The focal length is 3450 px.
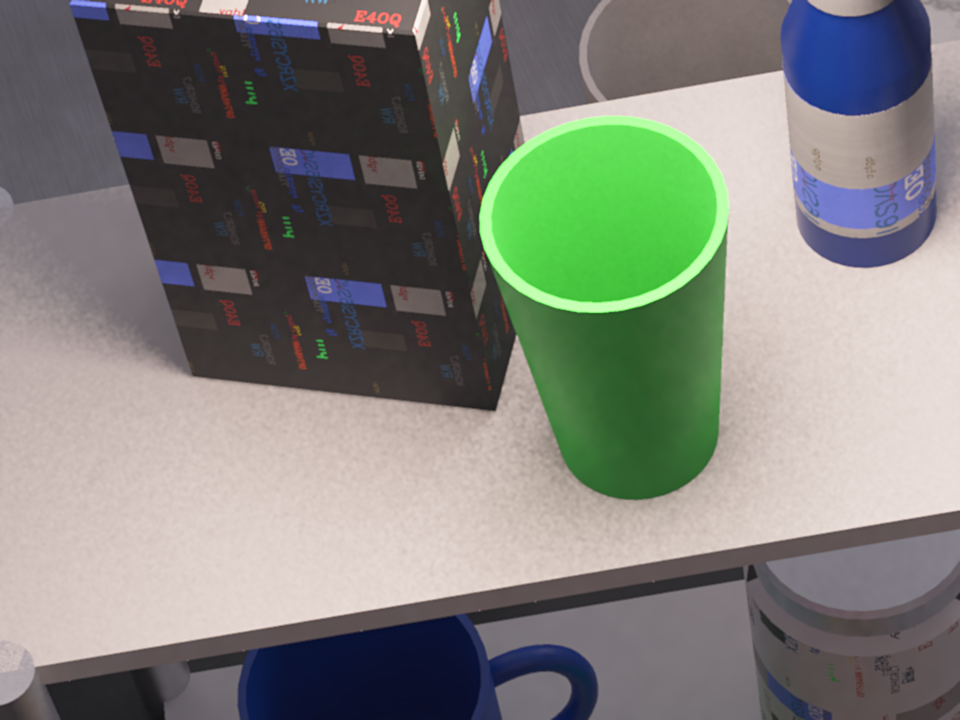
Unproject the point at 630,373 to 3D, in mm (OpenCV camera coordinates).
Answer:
(41, 4, 934)

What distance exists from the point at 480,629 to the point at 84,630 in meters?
0.35

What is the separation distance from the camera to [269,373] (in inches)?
40.59

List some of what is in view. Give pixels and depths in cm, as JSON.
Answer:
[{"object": "box", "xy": [318, 185], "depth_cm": 94.8}]

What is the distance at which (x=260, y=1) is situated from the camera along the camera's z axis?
898 millimetres

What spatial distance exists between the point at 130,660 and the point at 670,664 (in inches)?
13.92

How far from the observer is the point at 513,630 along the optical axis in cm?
131.7

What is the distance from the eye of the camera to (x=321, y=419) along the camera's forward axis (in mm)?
1028

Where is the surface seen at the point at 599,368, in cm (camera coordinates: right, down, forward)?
(3.2, 0.2, 93.2)

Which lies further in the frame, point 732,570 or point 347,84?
point 732,570

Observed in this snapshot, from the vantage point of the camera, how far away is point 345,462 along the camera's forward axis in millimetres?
1017

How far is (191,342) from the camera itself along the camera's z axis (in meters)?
1.03

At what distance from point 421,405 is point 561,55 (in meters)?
1.69

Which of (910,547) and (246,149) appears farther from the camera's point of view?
(910,547)

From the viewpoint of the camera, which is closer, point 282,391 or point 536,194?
point 536,194

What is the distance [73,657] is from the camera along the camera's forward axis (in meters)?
0.99

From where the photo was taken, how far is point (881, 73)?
3.170ft

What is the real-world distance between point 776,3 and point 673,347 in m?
0.47
